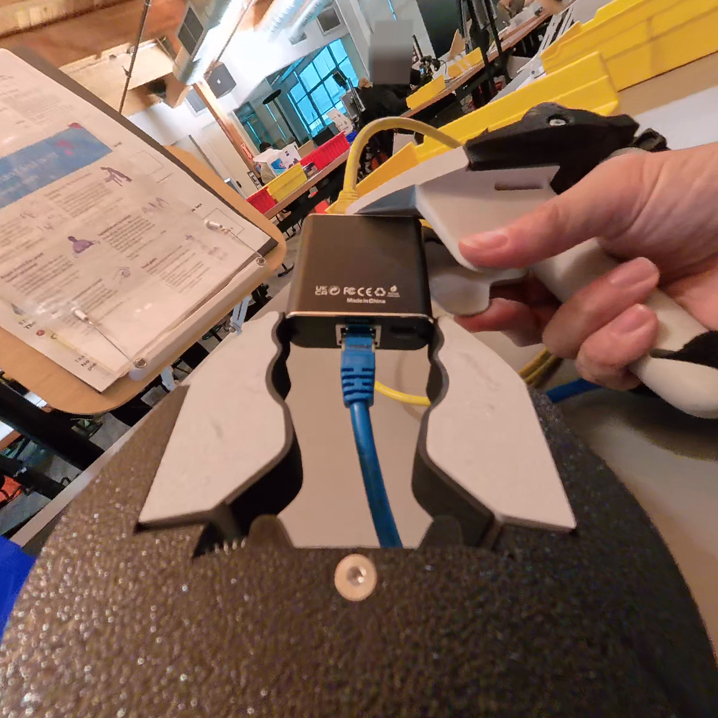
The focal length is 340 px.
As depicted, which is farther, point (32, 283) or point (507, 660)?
point (32, 283)

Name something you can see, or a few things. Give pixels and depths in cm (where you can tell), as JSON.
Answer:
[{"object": "switch", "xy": [359, 266], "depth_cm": 12.6}, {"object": "grey table", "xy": [696, 91], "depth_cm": 38.8}, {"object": "blue cord", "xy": [363, 431]}]

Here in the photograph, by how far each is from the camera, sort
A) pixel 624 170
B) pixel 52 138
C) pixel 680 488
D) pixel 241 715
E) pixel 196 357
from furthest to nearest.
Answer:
pixel 196 357
pixel 52 138
pixel 680 488
pixel 624 170
pixel 241 715

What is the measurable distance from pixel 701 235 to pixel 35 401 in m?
1.808

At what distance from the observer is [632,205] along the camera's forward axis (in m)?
0.112

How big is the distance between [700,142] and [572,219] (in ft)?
1.156

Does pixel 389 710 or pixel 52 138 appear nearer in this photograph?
pixel 389 710

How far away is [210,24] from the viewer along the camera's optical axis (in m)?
4.014

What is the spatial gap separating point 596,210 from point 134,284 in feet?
1.445

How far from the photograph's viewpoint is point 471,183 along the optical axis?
0.138m

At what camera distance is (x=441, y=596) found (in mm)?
49

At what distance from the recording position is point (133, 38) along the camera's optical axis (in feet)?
13.928

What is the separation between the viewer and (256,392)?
0.088 m

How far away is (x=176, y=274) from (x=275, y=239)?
0.460 ft

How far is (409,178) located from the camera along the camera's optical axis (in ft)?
0.454

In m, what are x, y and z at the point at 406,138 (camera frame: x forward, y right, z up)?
(3.076, 0.433, 2.082)

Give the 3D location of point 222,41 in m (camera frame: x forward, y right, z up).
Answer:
(4.511, -1.913, 4.447)

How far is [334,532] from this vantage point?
8.47 inches
